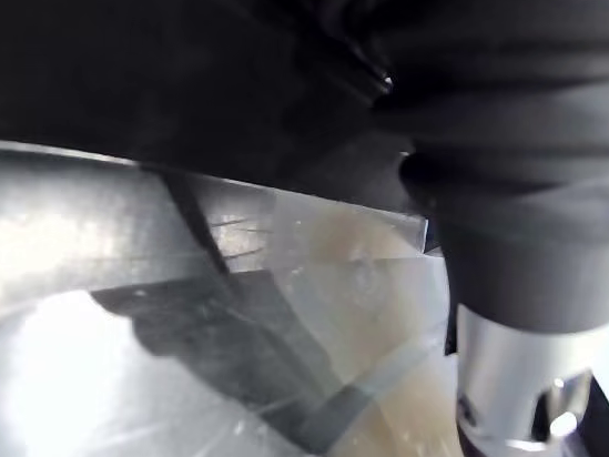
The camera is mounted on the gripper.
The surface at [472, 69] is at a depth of 96 millimeters.
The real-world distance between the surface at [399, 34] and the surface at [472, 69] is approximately 23 millimeters.
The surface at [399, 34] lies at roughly 91 millimeters from the camera.
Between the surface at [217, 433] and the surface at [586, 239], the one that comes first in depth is the surface at [586, 239].
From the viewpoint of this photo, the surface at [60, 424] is 94 millimeters away.
